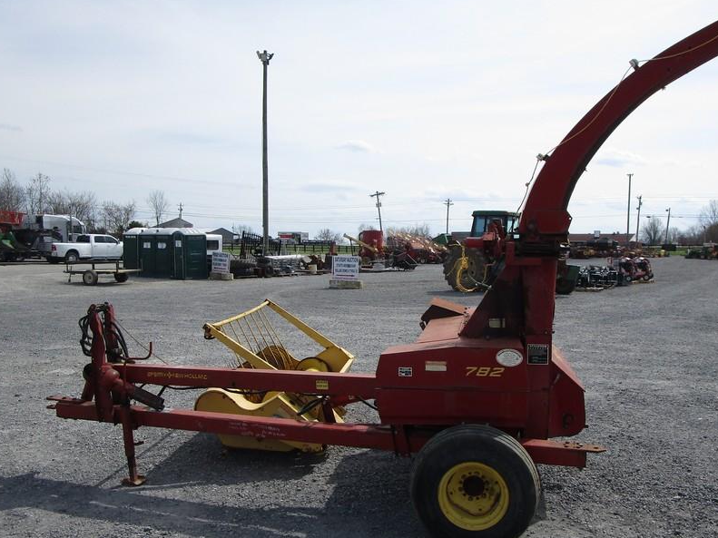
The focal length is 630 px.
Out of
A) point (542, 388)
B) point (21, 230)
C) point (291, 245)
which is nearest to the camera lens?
point (542, 388)

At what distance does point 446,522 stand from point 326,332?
895cm

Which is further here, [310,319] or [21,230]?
[21,230]

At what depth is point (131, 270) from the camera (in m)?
26.6

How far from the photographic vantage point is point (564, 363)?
4.67m

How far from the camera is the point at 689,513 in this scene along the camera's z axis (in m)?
4.31

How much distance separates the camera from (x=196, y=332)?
12699 millimetres

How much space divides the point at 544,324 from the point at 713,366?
6.67 meters

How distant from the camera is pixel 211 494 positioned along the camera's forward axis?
15.9ft

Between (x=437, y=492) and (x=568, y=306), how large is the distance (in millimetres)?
14923

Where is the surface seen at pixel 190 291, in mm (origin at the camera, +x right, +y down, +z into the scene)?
(-5769, 791, 22099)

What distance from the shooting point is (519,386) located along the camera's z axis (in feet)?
12.9

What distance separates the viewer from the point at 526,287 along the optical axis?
13.4 ft

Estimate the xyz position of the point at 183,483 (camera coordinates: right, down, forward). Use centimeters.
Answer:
(-138, 170, 507)

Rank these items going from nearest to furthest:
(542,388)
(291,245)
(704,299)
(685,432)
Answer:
(542,388), (685,432), (704,299), (291,245)

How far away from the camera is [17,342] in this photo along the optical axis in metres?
11.2

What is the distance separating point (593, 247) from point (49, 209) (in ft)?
220

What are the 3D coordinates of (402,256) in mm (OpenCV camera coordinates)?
(2766, -786, 39749)

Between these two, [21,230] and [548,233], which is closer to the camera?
[548,233]

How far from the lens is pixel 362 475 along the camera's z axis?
5.10m

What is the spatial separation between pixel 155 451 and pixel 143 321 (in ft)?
29.2

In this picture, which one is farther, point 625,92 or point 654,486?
point 654,486

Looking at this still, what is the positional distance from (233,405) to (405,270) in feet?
110
